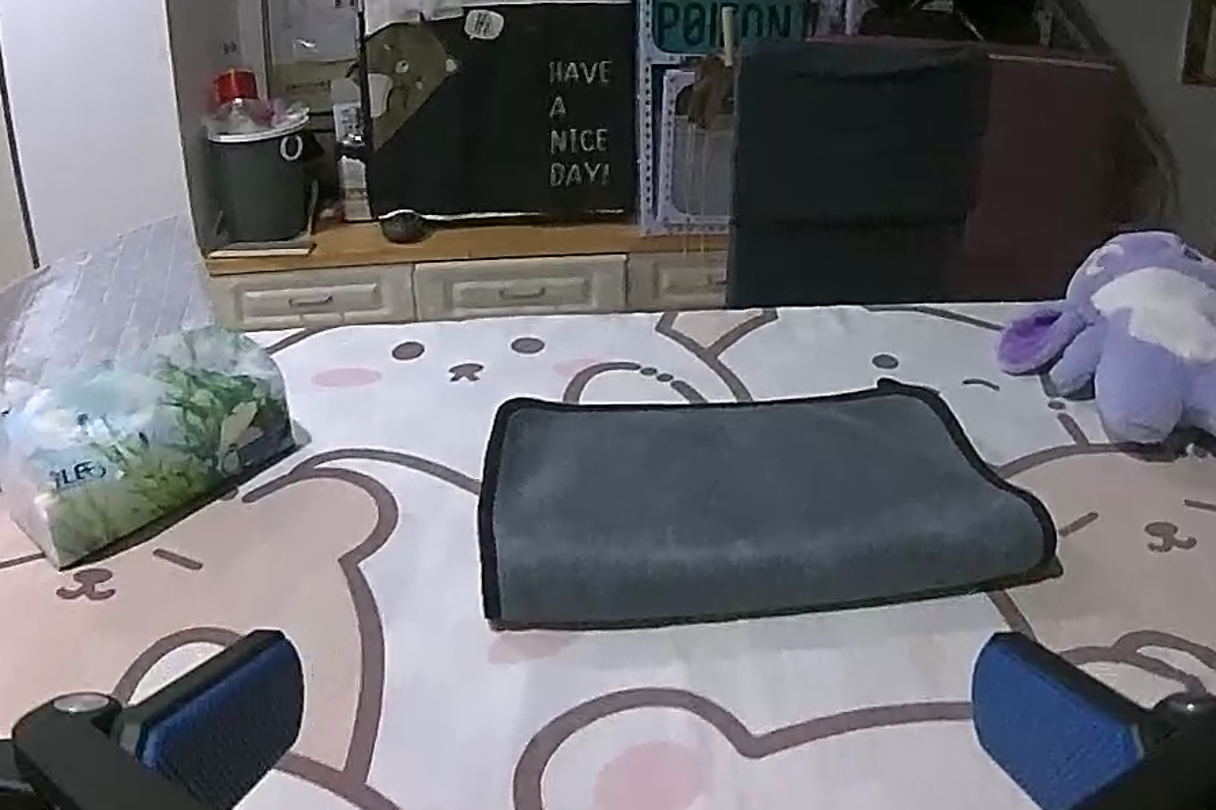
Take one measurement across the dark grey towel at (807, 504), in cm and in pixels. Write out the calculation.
Physical span ≈ 29.6 cm
Opposite edges: (479, 516), (1030, 496)
Span in the image = √((1030 - 479)² + (516 - 496)²) = 551 px
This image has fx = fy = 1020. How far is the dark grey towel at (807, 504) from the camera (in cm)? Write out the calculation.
Distance = focal length × physical span / span in the image = 1020 × 29.6 / 551 = 54.8 cm
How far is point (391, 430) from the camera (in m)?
0.63
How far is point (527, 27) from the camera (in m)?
2.09
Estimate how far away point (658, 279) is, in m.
2.31
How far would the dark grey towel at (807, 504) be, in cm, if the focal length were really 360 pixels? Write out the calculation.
Distance = focal length × physical span / span in the image = 360 × 29.6 / 551 = 19.3 cm
